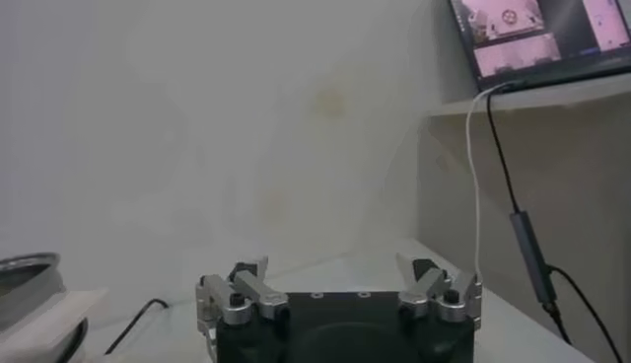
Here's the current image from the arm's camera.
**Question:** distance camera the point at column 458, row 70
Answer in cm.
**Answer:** 71.2 cm, roughly.

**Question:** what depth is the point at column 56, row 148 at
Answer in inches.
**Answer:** Close to 23.2 in.

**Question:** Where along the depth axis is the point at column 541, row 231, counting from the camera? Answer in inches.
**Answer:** 31.5 in or so.

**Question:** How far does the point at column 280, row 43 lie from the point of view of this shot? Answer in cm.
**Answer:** 63.1 cm or so.

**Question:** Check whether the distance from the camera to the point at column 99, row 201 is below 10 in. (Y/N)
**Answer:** N

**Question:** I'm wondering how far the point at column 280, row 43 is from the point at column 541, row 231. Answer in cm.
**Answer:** That's roughly 75.9 cm.

